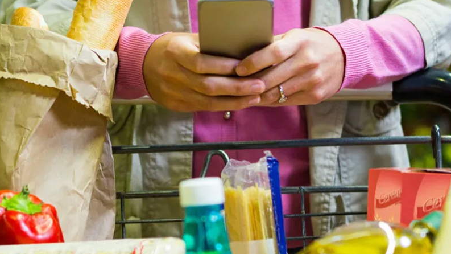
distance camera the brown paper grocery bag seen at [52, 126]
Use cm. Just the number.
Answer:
119.0
